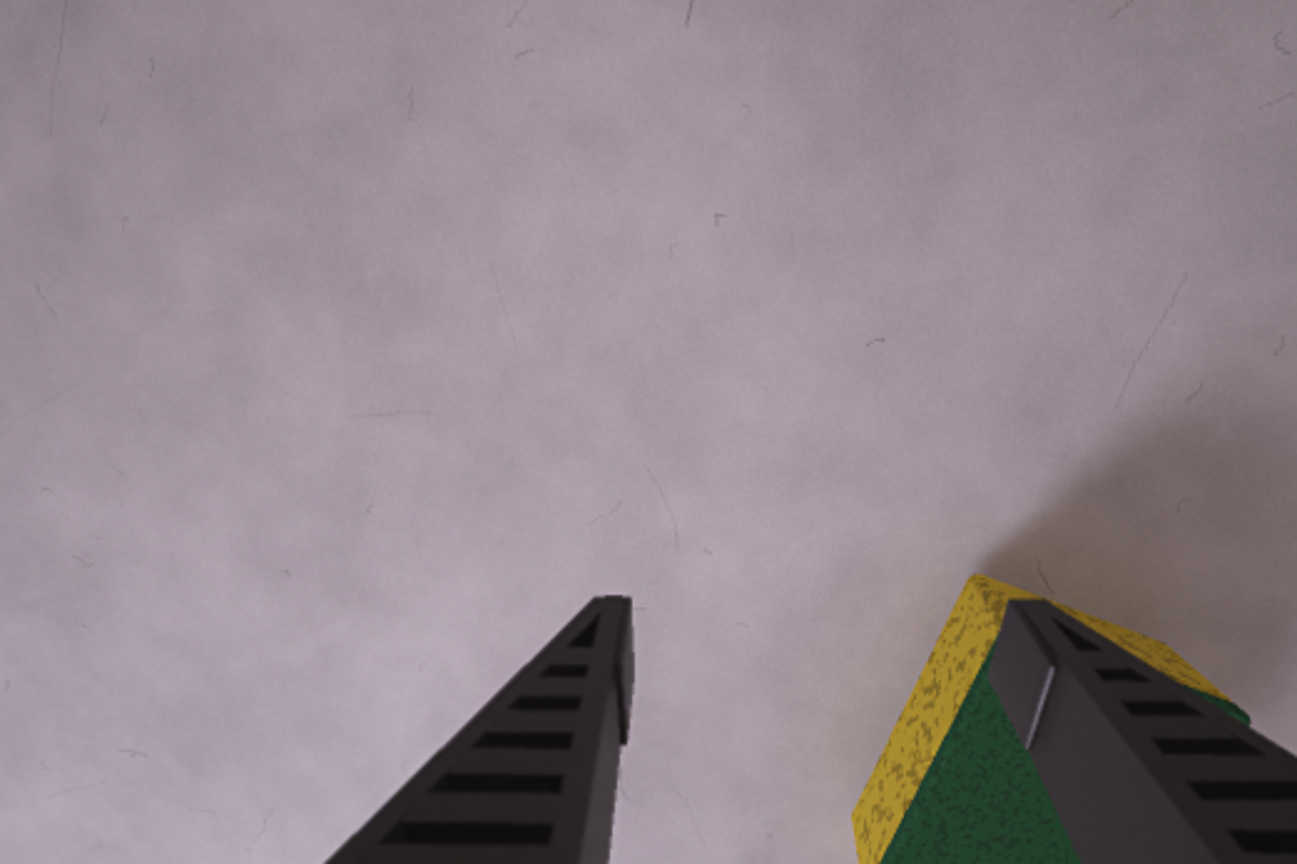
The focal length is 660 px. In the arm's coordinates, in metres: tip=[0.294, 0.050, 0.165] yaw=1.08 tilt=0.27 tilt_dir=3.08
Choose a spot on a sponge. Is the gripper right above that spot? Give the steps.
Sponge: pixel (987, 810)
Going straight down, the gripper lands at: (795, 484)
Gap right in the picture ≈ 0.052 m
Gap up in the picture ≈ -0.078 m
Picture right, in the arm's axes = (cos(yaw), sin(yaw)) = (cos(1.08), sin(1.08)) = (0.471, 0.882)
Picture up, in the arm's axes = (-sin(yaw), cos(yaw)) = (-0.882, 0.471)
Move = gap right · picture right + gap up · picture up = 0.052 · (0.471, 0.882) + (-0.078) · (-0.882, 0.471) = (0.093, 0.009) m
Target = tip + move = (0.294, 0.050) + (0.093, 0.009) = (0.387, 0.059) m
Distance to move = √(0.093² + 0.009²) = 0.093 m
Lined up (within 0.02 m)? 0.093 ≥ 0.02, so no
